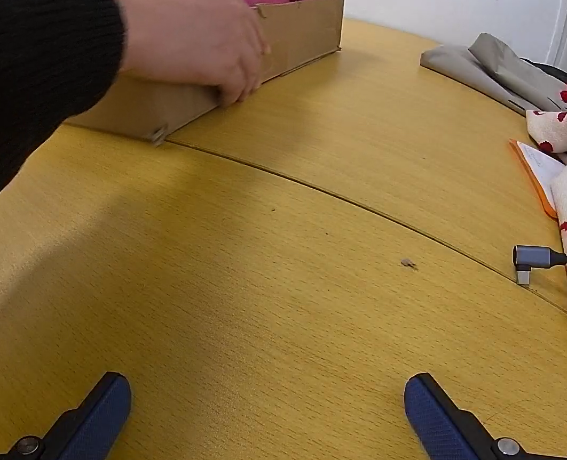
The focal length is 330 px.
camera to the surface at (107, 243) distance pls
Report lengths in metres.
0.159

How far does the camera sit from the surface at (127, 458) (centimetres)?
8.6

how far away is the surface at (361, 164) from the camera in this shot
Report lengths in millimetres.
215

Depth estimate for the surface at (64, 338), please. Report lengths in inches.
4.6

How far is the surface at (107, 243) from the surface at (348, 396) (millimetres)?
141

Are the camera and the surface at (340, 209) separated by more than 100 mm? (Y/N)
Y

